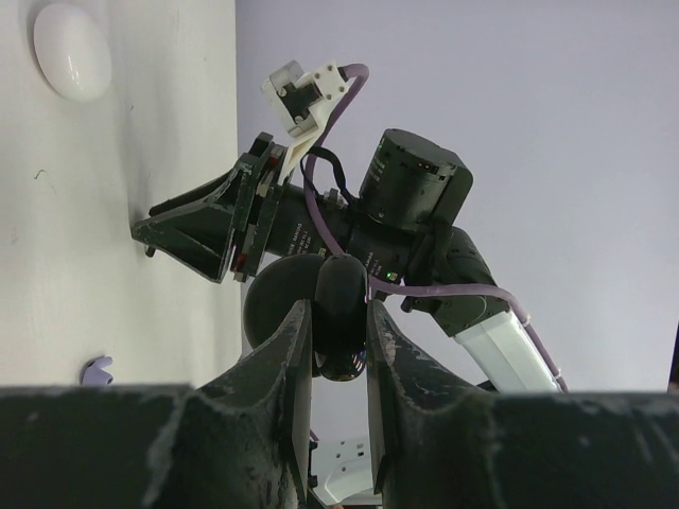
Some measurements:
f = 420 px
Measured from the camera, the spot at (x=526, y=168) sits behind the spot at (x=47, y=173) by 22.5 inches.
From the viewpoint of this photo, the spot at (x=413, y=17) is 29.2 inches away.
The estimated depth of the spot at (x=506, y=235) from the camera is 31.8 inches.
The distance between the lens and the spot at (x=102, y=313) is 11.0 inches.
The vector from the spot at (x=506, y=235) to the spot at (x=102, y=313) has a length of 28.3 inches.
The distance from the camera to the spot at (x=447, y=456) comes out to 2.0 inches.
